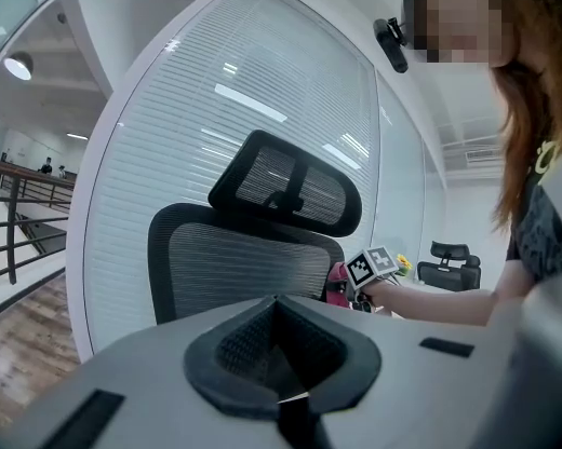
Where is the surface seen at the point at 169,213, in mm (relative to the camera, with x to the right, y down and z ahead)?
(-207, -19, 264)

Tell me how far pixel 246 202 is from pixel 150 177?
0.257 m

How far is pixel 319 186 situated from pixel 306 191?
37mm

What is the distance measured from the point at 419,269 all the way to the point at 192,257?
1.710 meters

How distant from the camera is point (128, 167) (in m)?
0.275

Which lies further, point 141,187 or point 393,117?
point 393,117

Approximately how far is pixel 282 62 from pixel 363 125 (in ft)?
1.759

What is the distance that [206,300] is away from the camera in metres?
0.306

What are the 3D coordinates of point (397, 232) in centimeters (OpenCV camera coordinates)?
(78.4, 6.4, 98.3)

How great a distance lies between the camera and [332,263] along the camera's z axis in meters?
0.508

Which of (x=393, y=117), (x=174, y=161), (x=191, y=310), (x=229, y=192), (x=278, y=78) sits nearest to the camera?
(x=229, y=192)

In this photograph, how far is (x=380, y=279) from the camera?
303mm

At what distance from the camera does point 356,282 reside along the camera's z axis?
0.329 meters

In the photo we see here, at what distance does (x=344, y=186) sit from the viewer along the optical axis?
0.379m

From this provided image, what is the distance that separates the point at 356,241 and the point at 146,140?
85.2cm

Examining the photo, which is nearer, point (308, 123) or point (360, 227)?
point (308, 123)

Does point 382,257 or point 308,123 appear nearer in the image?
point 382,257

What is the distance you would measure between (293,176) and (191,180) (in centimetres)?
25.2

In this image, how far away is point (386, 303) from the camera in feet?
0.965

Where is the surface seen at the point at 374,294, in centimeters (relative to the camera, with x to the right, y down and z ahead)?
(20.0, 15.1, 31.4)

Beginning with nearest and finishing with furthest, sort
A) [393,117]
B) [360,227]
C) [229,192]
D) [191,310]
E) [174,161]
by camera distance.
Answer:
[229,192] < [191,310] < [174,161] < [360,227] < [393,117]

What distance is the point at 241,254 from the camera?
35.8 cm

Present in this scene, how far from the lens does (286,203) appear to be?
0.333m
